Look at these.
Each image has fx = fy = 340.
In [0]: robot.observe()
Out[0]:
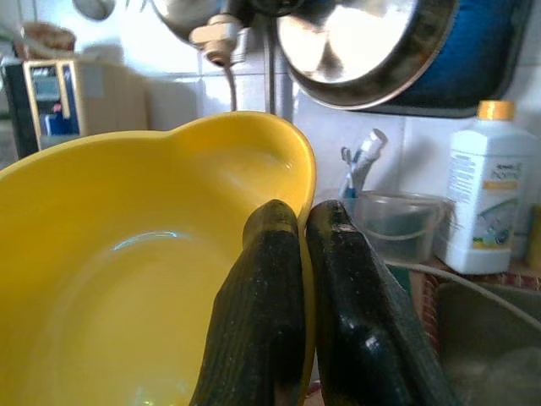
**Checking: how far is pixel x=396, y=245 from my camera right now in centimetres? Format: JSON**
{"estimate_cm": 45}

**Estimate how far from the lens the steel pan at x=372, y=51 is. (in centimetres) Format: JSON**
{"estimate_cm": 44}

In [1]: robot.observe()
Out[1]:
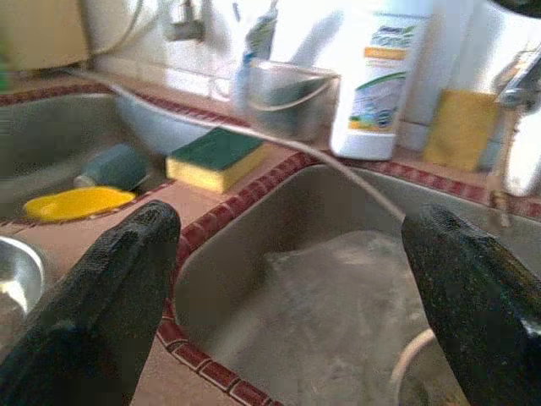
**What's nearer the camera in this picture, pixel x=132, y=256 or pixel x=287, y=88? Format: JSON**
{"estimate": "pixel x=132, y=256"}

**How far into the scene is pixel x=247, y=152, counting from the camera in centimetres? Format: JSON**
{"estimate_cm": 36}

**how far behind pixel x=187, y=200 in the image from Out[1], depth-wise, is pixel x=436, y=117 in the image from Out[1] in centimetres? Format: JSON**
{"estimate_cm": 9}

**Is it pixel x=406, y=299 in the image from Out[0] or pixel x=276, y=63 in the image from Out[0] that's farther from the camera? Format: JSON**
{"estimate": "pixel x=276, y=63 in the image from Out[0]"}

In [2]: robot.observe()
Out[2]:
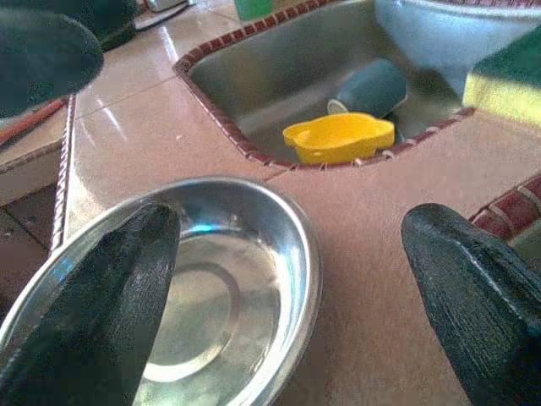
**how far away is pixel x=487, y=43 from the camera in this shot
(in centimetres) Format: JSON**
{"estimate_cm": 38}

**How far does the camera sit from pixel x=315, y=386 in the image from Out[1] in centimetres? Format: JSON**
{"estimate_cm": 33}

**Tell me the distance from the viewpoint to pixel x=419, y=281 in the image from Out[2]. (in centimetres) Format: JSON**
{"estimate_cm": 9}

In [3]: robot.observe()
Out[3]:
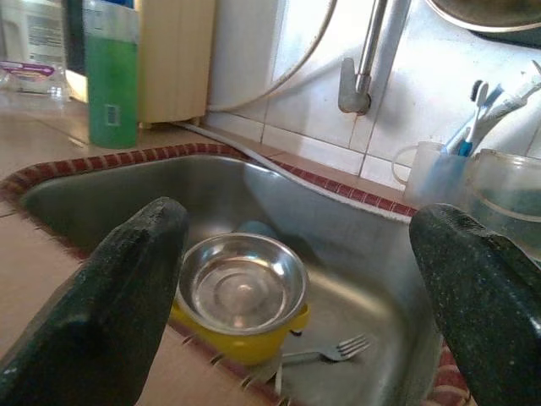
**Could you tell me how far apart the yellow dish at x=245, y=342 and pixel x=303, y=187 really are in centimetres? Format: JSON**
{"estimate_cm": 23}

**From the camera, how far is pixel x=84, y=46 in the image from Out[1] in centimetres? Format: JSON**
{"estimate_cm": 68}

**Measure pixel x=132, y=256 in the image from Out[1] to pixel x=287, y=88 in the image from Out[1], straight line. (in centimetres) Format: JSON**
{"estimate_cm": 37}

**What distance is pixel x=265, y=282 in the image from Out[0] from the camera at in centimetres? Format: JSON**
{"estimate_cm": 6}

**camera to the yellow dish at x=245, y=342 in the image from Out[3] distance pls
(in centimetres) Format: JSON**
{"estimate_cm": 32}

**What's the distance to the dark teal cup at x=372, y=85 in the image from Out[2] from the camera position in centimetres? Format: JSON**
{"estimate_cm": 47}

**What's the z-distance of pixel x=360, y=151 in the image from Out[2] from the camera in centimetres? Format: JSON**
{"estimate_cm": 39}

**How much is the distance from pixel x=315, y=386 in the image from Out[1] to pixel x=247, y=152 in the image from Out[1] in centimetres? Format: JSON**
{"estimate_cm": 24}

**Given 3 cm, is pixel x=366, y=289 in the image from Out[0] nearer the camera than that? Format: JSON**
{"estimate": false}

